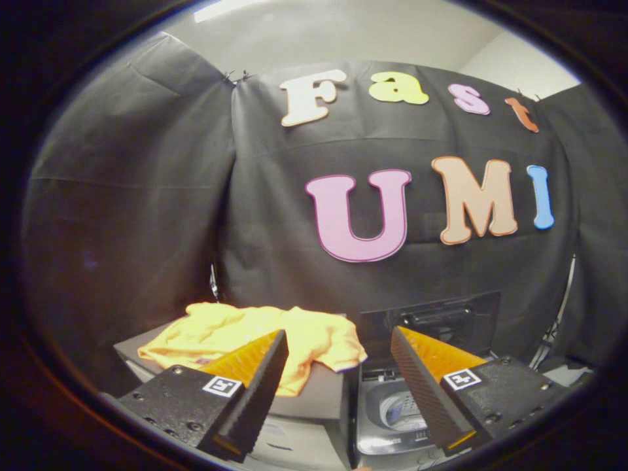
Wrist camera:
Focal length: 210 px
(1) From where this photo was taken, how far away is the point at column 418, row 267? Answer in a sentence.
Solution: The distance between the lens and the point at column 418, row 267 is 0.608 meters.
(2) What is the distance between the camera and the point at column 261, row 144? Answer in a sentence.
Solution: Relative to the camera, the point at column 261, row 144 sits at a depth of 0.734 meters.
(3) Along the viewing direction, how far away is the point at column 375, row 155? Answer in a sentence.
Solution: Looking through the camera, the point at column 375, row 155 is about 0.633 meters away.
(4) I need to know if the point at column 448, row 134 is closer than 0.36 meters to the camera.
Solution: No
(5) depth from camera for the point at column 186, row 178
Answer in a sentence.
Solution: The camera depth at the point at column 186, row 178 is 0.664 meters.
